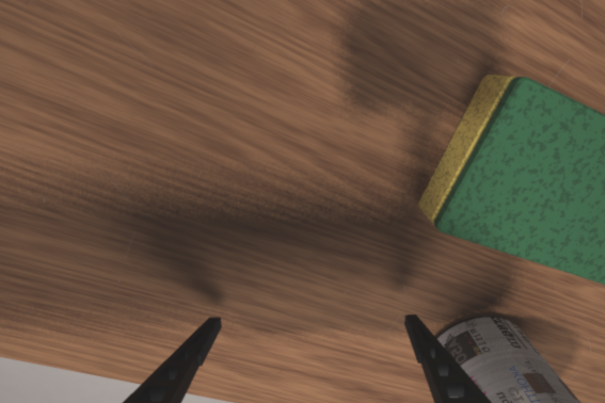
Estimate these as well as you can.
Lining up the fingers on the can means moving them 10 centimeters to the right and 2 centimeters down.
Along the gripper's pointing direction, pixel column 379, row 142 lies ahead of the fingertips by 1 centimeter.
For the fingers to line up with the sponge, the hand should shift 10 centimeters to the right.
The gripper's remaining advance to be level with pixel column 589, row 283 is 3 centimeters.
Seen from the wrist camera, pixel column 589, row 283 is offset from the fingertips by 17 centimeters to the right.
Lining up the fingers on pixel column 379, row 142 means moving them 3 centimeters to the right and 9 centimeters up.
